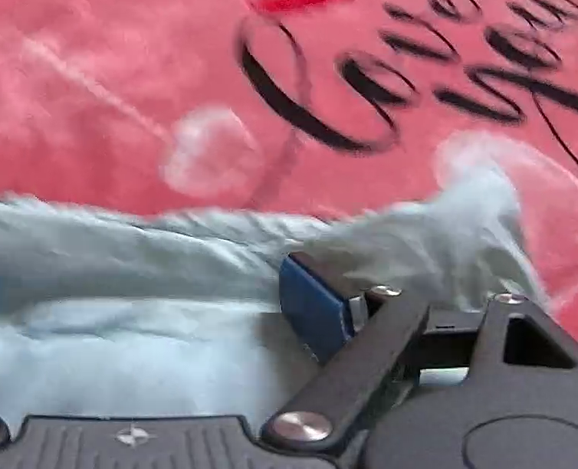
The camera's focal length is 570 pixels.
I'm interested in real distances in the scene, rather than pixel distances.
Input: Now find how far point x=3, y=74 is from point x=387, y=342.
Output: Approx. 0.360 metres
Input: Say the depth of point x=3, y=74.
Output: Approx. 0.349 metres
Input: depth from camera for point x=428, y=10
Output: Approx. 0.345 metres
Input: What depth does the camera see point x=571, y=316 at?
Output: Approx. 0.186 metres
